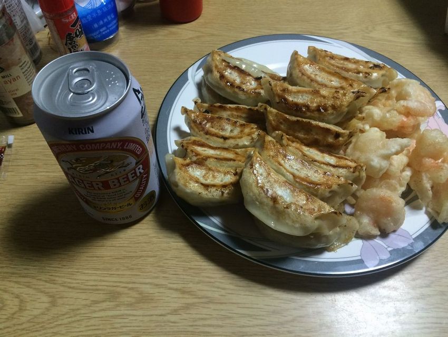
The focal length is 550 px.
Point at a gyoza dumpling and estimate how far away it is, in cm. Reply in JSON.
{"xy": [284, 202], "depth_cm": 35.5}
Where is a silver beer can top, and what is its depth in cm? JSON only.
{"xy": [81, 85], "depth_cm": 32.5}
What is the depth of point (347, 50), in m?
0.507
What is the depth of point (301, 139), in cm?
41.2
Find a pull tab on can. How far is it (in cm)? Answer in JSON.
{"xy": [82, 79], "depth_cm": 32.9}
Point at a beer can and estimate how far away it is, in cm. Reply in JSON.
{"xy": [98, 133], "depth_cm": 31.6}
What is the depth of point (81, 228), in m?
0.403
